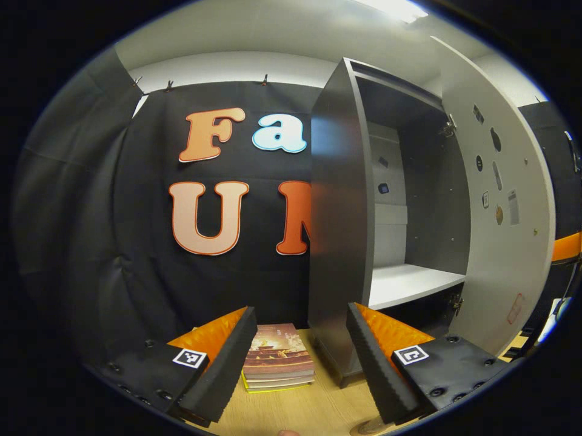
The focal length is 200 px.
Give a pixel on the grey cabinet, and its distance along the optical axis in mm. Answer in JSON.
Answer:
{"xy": [339, 241], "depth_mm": 381}

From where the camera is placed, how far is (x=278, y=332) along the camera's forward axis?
480 millimetres

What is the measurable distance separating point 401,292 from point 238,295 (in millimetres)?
562

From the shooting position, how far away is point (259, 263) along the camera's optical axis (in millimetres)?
668

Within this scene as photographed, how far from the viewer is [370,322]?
107 millimetres

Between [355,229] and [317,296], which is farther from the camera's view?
[317,296]

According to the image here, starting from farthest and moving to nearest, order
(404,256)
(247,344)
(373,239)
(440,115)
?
(404,256) > (440,115) > (373,239) > (247,344)

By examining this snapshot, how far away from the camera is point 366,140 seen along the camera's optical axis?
286 mm

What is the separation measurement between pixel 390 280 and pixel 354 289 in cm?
16.8

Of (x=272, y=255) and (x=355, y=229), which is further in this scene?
(x=272, y=255)

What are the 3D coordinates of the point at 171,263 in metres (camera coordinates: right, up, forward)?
(-0.463, -0.195, 0.627)

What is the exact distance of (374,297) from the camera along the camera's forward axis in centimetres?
30.1

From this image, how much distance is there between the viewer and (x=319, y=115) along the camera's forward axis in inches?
20.61

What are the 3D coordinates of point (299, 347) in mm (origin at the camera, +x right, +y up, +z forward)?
(20, -385, 402)

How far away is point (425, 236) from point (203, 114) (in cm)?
102.9

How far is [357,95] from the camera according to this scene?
0.29 m

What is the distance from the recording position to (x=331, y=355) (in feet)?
1.16

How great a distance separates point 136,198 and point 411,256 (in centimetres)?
109.7
